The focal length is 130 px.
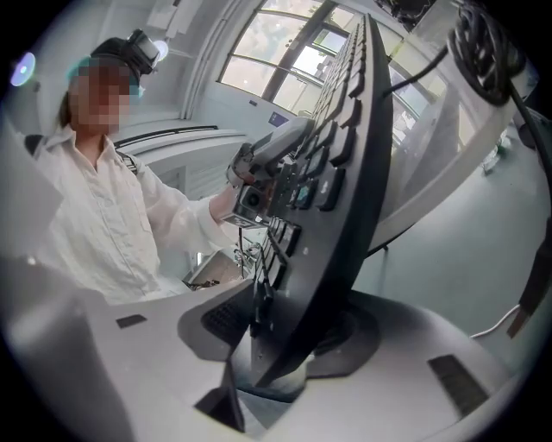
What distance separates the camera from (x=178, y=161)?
1640 millimetres

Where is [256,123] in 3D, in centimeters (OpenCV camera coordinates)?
(-53.1, -256.6, 298.0)

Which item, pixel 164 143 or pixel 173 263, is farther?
pixel 173 263

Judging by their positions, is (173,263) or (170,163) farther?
(173,263)

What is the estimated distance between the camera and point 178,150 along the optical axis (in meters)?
1.603

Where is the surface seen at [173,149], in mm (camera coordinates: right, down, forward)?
(-1580, -1080, 1560)

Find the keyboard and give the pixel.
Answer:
(345, 199)

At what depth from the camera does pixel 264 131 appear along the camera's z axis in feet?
10.018

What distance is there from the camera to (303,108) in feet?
8.626

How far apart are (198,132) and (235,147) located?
0.909 metres

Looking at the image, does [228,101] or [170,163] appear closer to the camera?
[170,163]

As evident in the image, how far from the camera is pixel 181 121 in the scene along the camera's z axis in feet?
9.874

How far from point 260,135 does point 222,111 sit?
1473 millimetres

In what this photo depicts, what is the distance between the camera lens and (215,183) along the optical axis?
3633mm

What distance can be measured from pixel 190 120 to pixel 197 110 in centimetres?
42.1

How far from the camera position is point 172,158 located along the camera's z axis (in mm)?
1513

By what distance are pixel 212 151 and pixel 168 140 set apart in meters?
0.835

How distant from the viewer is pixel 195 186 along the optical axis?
2844 millimetres
